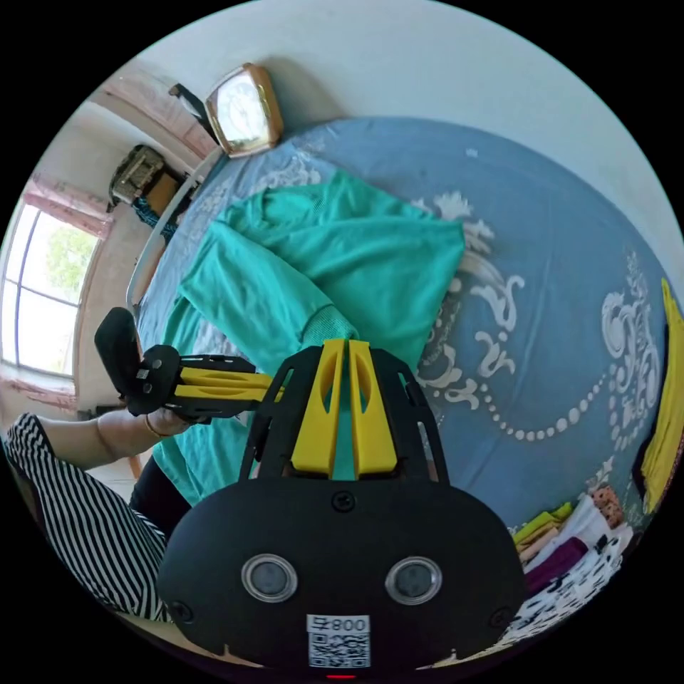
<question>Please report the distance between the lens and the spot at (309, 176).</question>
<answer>It's 34.3 cm away.</answer>
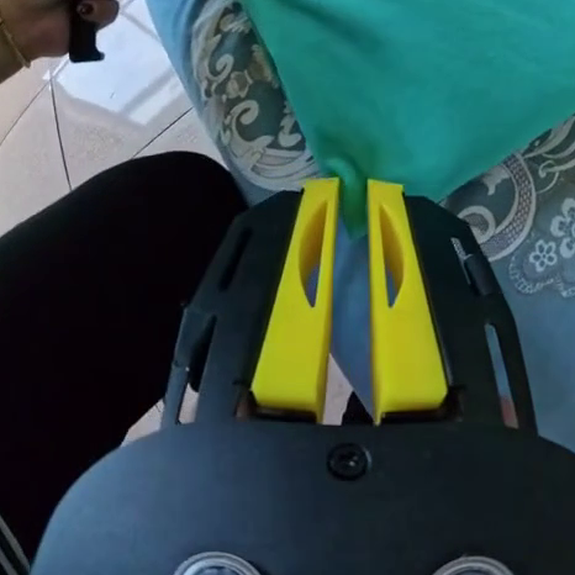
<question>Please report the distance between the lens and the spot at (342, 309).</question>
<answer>It's 18.7 cm away.</answer>
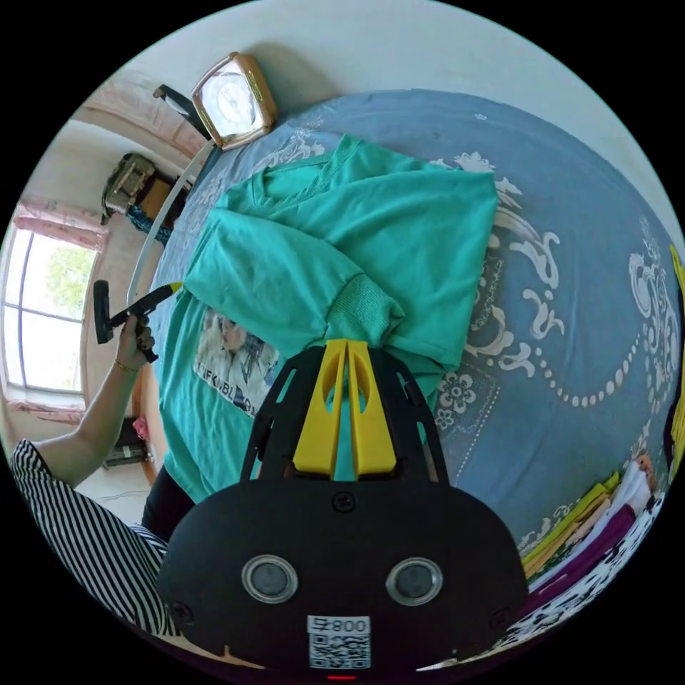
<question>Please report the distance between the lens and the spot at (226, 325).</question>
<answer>It's 31.6 cm away.</answer>
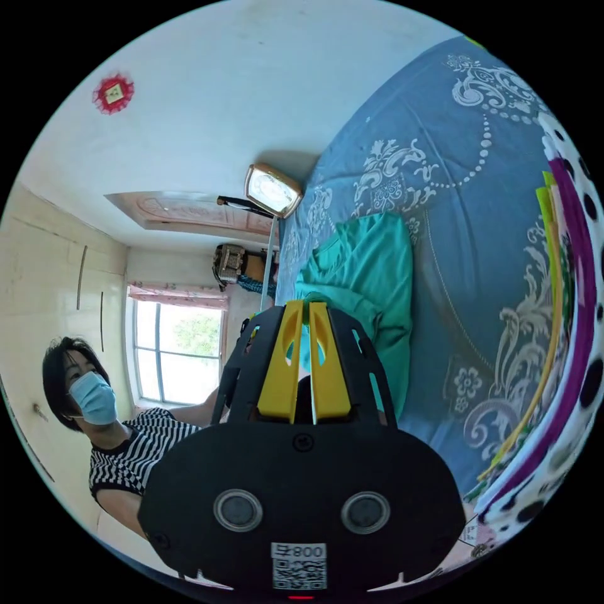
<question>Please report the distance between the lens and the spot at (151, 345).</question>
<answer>It's 285.0 cm away.</answer>
